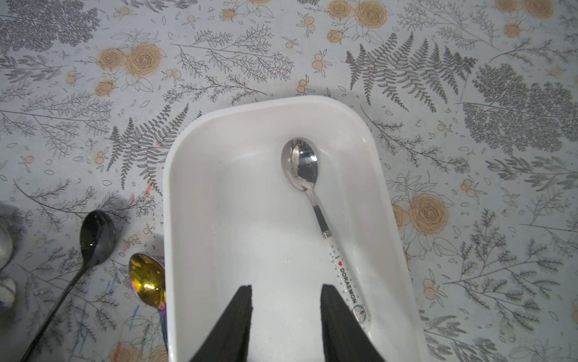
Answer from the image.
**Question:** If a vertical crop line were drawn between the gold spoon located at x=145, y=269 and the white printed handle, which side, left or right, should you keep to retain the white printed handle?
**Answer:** right

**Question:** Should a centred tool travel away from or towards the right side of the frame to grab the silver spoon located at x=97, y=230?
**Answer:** away from

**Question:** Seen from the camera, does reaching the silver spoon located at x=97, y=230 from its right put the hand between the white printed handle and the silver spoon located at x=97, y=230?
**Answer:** yes

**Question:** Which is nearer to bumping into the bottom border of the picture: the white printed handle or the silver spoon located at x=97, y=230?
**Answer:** the white printed handle

